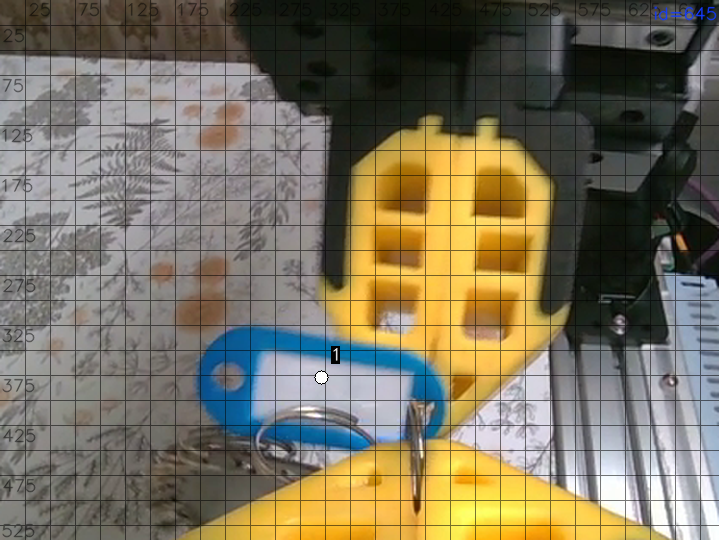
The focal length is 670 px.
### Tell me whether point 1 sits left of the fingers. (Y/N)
Y

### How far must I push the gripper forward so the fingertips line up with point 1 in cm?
3.1

